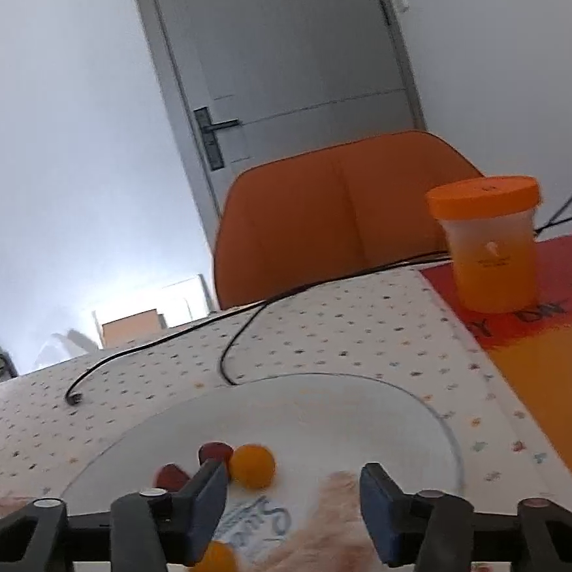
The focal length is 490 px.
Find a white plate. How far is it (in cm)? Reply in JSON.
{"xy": [322, 426], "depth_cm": 27.5}
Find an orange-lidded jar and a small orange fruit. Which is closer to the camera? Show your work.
Orange-lidded jar: at (485, 217), depth ≈ 35.4 cm
Small orange fruit: at (253, 467), depth ≈ 25.8 cm
Compare the depths: 25.8 < 35.4
Closer: small orange fruit
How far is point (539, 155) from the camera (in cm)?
96.3
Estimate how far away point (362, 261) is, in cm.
78.1
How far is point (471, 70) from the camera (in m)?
1.102
